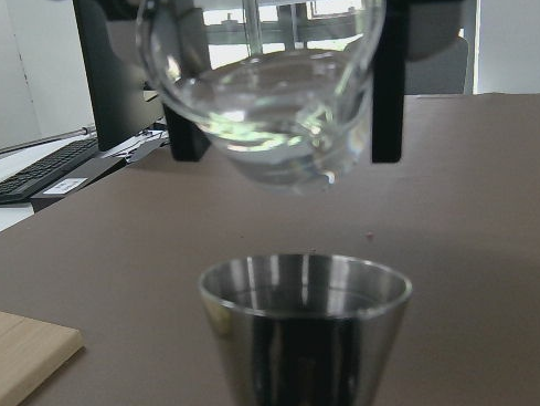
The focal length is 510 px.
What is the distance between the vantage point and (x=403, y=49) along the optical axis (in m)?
0.12

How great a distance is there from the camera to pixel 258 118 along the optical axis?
10.2 cm

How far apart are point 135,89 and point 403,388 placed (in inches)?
32.78

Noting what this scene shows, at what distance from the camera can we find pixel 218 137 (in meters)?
0.11

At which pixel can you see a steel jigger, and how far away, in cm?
(306, 345), 9.9 cm

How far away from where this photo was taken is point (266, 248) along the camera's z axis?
0.58 metres

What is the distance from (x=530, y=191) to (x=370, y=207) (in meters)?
0.20

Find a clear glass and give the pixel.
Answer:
(265, 73)

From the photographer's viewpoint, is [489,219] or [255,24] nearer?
[255,24]

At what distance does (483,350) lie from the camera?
1.304 feet

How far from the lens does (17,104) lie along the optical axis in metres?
2.24

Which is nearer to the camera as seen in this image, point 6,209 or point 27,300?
point 27,300

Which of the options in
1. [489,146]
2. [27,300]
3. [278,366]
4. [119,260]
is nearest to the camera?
[278,366]

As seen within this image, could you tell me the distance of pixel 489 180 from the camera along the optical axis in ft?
2.31

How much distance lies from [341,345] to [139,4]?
3.25 inches

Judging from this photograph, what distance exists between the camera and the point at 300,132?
10.3 centimetres

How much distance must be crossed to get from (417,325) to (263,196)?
0.34 m

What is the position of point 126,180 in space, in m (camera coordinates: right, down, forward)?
(-0.241, -0.037, 0.854)

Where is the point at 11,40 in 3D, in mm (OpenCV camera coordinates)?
(-1095, -688, 2122)
